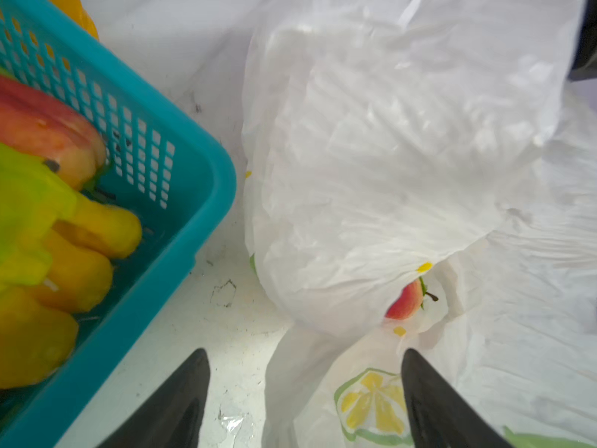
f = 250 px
[request] To move the bag at (432, 161) off the picture by the shortest route, should it be slid left or right?
A) right
B) left
[reply] A)
[request] Suppose the bag at (432, 161) and a cup placed at the exact middle of the image trade positions. Which way does the bag at (432, 161) travel, left or right?
A) left
B) right
[reply] A)
